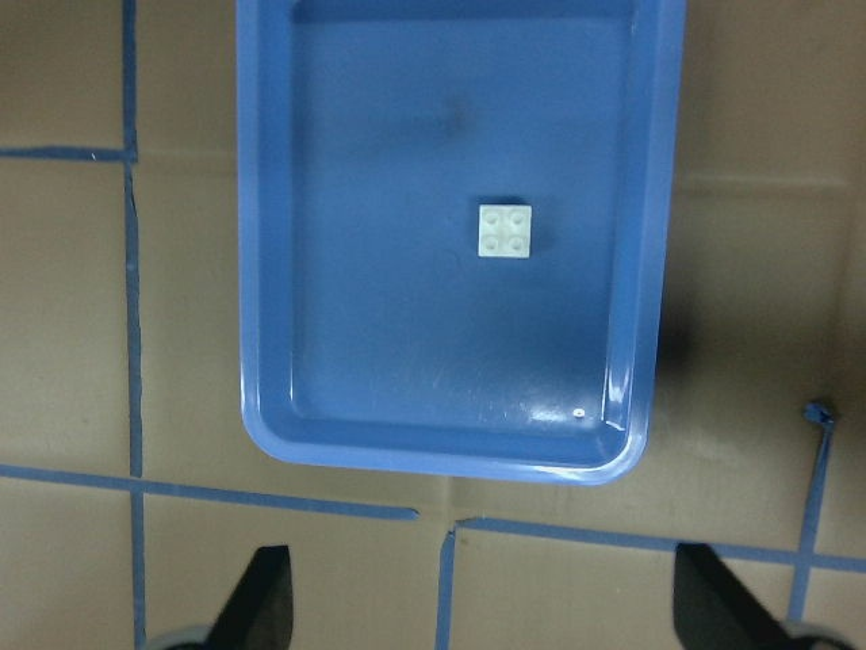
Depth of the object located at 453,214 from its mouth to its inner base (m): 0.033 meters
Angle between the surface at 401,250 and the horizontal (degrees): 0°
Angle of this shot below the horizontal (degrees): 78°
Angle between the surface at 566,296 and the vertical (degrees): 90°
